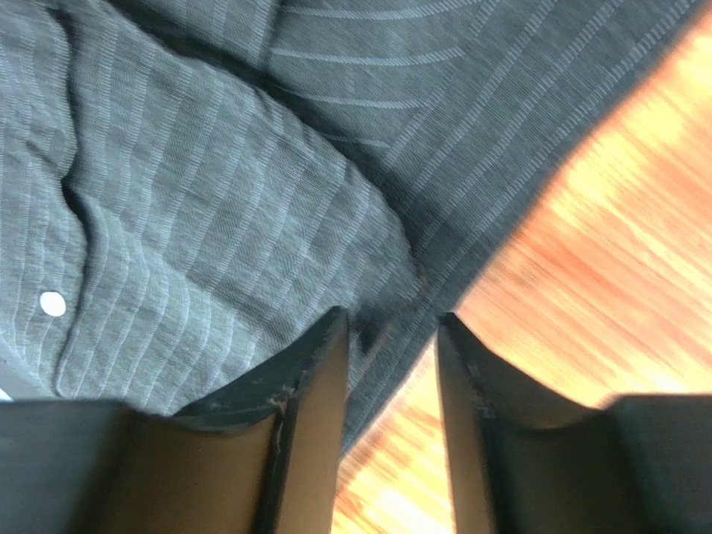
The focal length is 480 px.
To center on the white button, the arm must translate left.
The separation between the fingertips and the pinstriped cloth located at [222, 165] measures 7.8 cm.
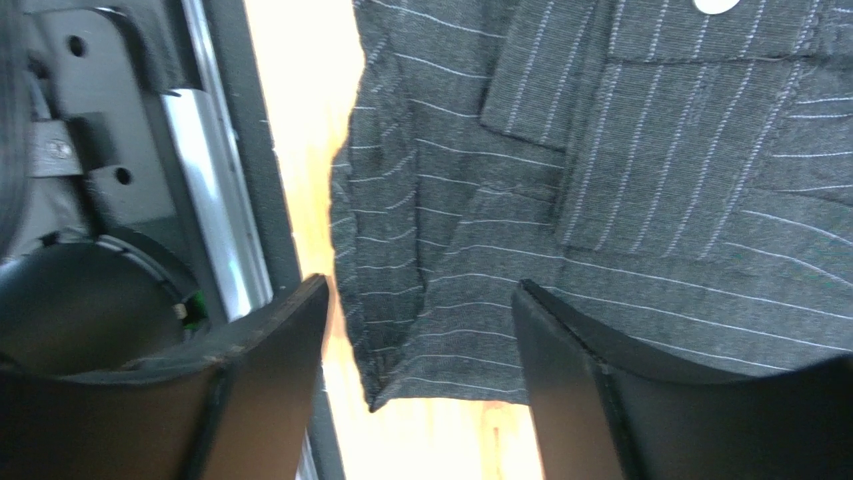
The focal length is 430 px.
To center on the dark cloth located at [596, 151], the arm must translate right.
